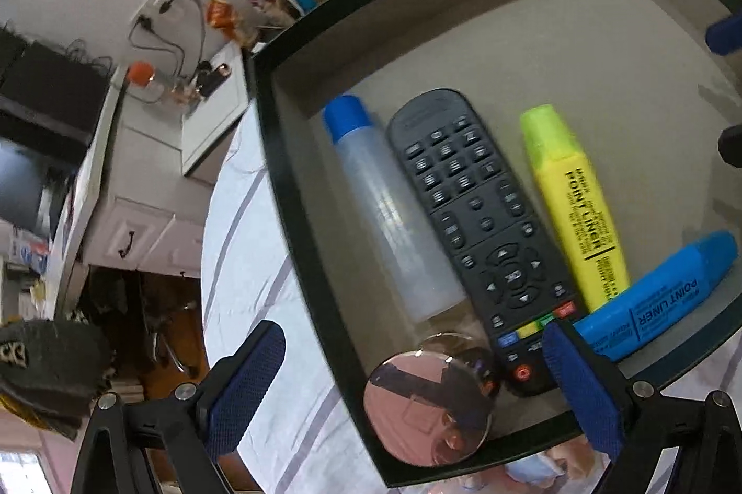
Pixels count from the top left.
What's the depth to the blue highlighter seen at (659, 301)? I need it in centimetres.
9.6 cm
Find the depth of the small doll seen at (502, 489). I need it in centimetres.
10.1 cm
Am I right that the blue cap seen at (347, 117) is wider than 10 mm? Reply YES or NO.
YES
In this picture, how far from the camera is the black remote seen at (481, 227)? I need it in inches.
5.3 in
